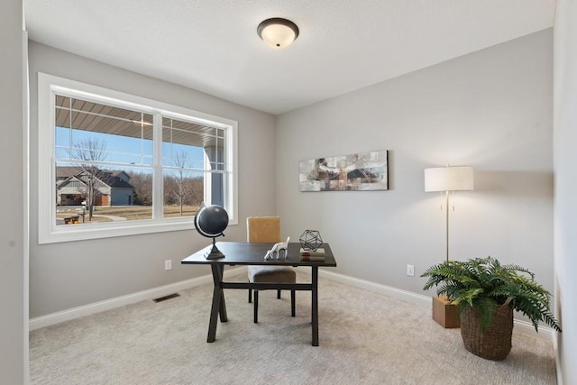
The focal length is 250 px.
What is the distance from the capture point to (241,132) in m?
4.04

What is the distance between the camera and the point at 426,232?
9.22 feet

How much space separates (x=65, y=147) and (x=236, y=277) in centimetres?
261

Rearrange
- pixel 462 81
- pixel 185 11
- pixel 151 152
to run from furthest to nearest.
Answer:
pixel 151 152, pixel 462 81, pixel 185 11

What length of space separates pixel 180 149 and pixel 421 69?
3162 mm

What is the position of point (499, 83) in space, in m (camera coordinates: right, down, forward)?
(1.99, -1.03, 2.36)

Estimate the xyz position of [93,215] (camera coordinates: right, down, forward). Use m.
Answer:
(-2.15, 0.26, 2.76)

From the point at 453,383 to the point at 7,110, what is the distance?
8.58 feet

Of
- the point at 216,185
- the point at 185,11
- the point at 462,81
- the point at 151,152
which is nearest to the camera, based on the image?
the point at 185,11

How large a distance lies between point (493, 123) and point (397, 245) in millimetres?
1595

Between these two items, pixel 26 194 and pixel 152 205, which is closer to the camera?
pixel 26 194

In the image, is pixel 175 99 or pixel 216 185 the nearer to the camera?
pixel 175 99

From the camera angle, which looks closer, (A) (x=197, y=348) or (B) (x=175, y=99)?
(A) (x=197, y=348)

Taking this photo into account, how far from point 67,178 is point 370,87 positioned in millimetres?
3658

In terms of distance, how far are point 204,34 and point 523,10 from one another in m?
2.58

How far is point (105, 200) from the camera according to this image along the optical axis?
2.84m

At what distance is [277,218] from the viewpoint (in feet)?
10.2

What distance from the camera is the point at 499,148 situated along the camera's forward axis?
7.74 feet

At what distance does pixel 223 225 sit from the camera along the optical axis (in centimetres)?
218

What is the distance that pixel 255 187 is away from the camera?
13.9 feet

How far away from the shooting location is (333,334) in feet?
7.27

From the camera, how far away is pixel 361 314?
8.49 feet

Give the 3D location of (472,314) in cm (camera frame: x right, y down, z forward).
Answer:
(140, 92, 190)
